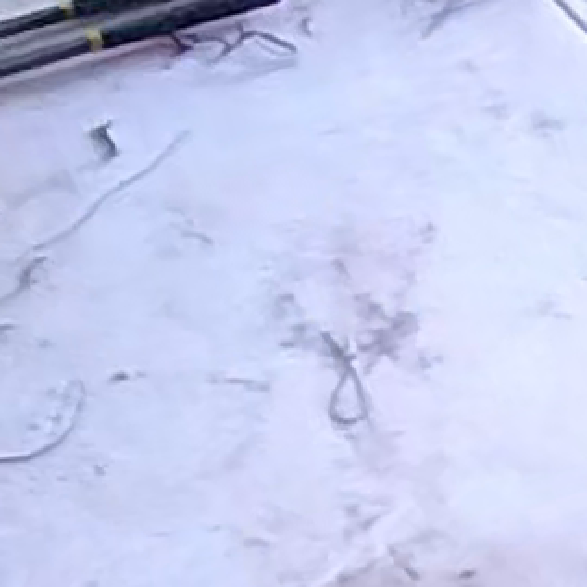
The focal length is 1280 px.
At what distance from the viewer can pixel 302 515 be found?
0.551 metres

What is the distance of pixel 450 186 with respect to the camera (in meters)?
0.675

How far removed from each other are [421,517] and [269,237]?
0.163 m

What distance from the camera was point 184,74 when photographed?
686 millimetres

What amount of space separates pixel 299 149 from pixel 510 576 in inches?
10.07

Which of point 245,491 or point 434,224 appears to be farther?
point 434,224

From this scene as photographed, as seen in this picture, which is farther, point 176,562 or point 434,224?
point 434,224

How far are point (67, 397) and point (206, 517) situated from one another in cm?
8.4

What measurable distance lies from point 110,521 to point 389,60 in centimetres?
30.9

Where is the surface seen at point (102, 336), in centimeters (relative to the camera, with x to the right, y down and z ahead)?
(-8.8, 2.0, 59.4)

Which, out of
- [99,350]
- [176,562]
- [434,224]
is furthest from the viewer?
[434,224]

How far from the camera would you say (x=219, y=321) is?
23.89 inches

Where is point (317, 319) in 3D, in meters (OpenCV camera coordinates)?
(0.012, 0.013, 0.612)

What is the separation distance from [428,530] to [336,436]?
6.0 centimetres

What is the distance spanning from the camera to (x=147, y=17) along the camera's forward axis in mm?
694

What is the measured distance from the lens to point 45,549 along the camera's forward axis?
535 millimetres

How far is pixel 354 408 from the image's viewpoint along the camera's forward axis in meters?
0.584

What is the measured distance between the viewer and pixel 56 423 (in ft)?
1.857

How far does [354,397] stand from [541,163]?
0.615 feet

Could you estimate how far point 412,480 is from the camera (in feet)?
1.859

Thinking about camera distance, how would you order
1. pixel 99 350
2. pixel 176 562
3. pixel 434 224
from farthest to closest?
1. pixel 434 224
2. pixel 99 350
3. pixel 176 562

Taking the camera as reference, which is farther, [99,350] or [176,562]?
[99,350]

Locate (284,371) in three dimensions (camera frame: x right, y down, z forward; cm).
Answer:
(-0.4, 3.6, 59.5)
